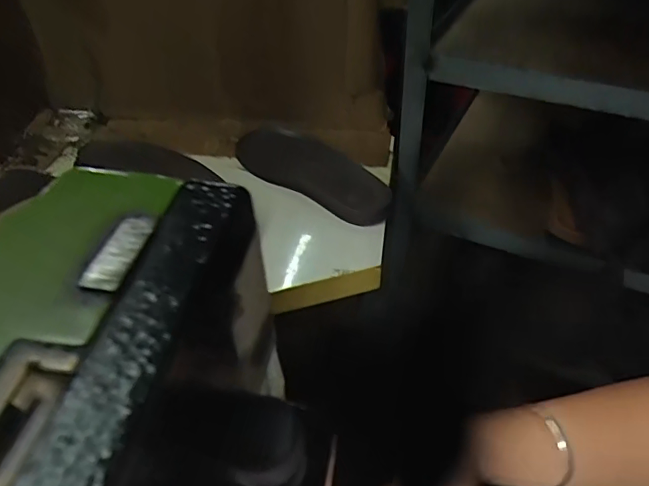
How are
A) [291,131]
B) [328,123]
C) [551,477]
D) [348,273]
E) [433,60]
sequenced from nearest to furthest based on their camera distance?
[551,477], [348,273], [433,60], [291,131], [328,123]

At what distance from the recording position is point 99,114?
0.793 m

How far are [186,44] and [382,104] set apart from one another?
284 millimetres

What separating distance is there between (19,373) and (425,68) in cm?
61.0

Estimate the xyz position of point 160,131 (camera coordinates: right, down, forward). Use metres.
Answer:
(-0.229, -0.156, 0.725)

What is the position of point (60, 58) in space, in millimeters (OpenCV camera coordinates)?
(-380, -265, 745)

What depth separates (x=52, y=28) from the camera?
28.08 inches

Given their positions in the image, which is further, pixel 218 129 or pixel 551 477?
pixel 218 129

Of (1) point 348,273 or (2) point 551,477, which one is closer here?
(2) point 551,477

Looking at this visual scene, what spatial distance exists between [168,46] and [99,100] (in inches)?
5.96

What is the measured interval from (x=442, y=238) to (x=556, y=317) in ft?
0.642

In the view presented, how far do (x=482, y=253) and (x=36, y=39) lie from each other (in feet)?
2.306

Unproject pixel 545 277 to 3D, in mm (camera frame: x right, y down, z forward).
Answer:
(306, 48, 719)

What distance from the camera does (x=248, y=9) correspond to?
0.703 meters

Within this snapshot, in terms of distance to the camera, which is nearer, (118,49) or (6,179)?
(6,179)

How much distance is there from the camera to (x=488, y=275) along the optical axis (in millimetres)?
749

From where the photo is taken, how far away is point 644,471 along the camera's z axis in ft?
1.189

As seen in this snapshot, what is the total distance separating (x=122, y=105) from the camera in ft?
2.576

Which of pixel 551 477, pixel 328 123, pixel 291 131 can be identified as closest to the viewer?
pixel 551 477

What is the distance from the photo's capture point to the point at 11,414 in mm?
62

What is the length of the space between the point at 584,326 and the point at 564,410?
40.1 cm

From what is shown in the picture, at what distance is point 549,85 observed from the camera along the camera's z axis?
1.836 ft

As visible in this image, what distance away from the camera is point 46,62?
2.472ft
